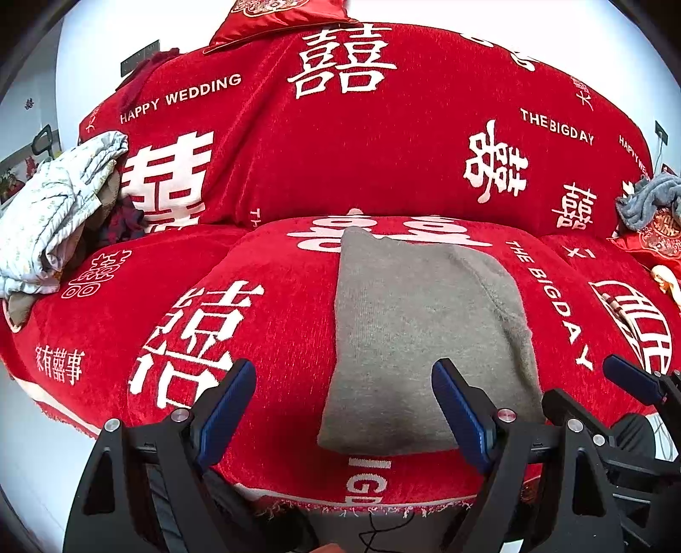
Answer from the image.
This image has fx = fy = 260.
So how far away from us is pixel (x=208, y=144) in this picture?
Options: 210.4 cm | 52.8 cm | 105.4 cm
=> 52.8 cm
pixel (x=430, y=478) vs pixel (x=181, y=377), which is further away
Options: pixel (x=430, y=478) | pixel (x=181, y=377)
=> pixel (x=181, y=377)
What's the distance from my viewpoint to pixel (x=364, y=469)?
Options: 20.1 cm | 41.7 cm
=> 20.1 cm
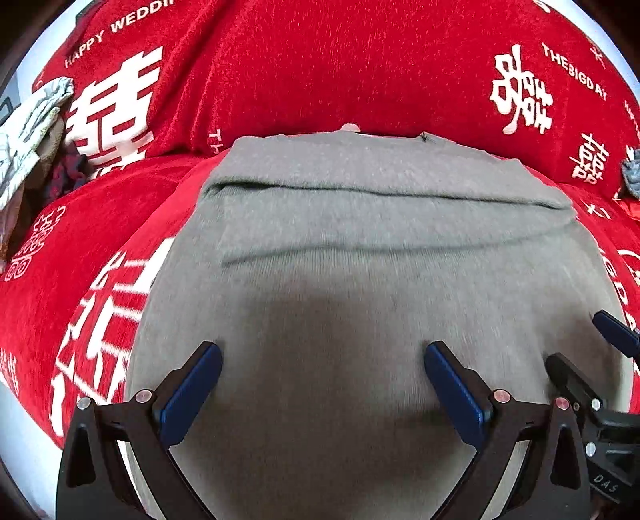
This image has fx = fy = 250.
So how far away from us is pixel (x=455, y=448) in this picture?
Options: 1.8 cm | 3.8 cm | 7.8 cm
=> 7.8 cm
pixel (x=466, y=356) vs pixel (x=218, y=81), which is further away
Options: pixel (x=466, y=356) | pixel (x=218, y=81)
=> pixel (x=218, y=81)
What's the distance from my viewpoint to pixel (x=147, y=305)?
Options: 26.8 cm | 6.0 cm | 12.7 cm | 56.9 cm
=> 12.7 cm
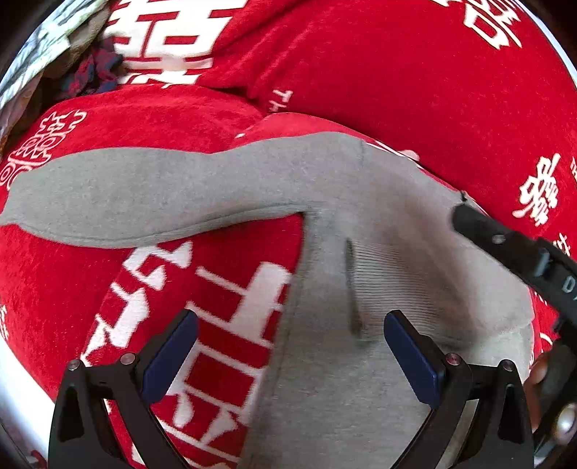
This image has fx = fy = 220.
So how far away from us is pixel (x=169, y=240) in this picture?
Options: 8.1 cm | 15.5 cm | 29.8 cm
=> 15.5 cm
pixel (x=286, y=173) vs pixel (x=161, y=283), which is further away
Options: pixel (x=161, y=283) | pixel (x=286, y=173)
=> pixel (x=286, y=173)
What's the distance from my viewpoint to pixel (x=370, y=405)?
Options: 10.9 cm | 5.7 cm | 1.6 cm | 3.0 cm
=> 10.9 cm
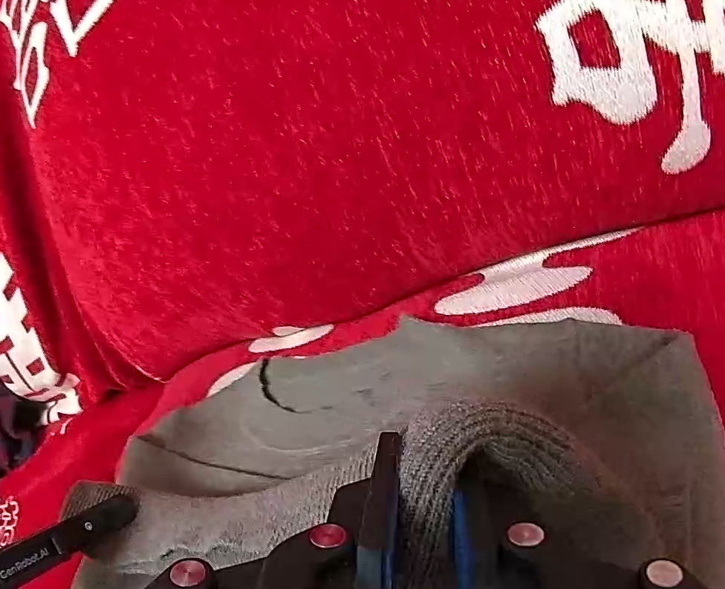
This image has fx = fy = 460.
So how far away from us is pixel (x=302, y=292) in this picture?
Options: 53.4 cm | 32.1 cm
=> 32.1 cm
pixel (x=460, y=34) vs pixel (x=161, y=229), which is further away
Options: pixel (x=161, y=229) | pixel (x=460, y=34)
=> pixel (x=161, y=229)
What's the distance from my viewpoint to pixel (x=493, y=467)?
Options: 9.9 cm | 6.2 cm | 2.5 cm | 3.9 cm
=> 9.9 cm
